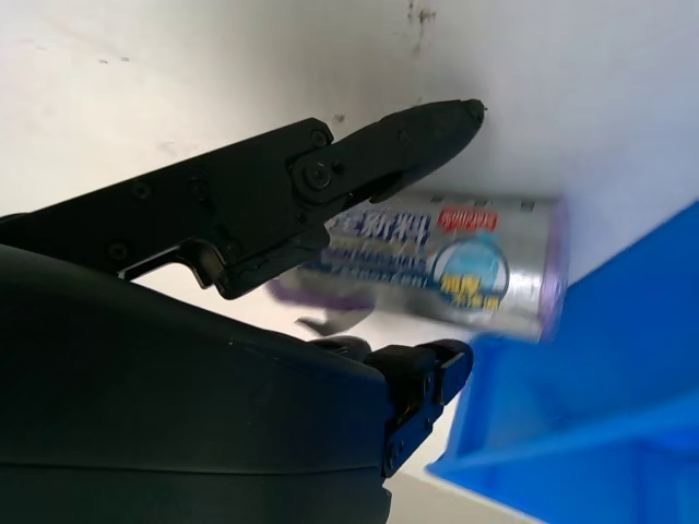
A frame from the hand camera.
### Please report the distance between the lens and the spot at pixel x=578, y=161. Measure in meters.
It's 0.138m away.

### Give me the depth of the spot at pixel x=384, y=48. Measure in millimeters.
About 133mm.

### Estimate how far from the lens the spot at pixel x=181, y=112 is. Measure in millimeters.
187mm or so.

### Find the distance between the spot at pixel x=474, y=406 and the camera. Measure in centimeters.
Close to 19.3cm.

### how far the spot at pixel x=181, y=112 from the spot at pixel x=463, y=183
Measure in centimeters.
approx 12.5cm

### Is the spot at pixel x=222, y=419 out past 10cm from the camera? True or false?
False.

